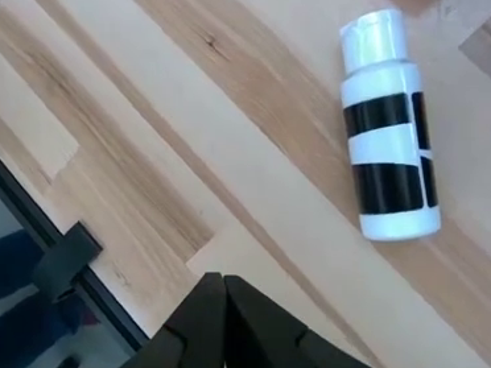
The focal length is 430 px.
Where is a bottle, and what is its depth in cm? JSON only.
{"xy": [382, 86], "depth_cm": 18.1}
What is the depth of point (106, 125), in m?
0.27
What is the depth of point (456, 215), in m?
0.21
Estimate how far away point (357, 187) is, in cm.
20.1
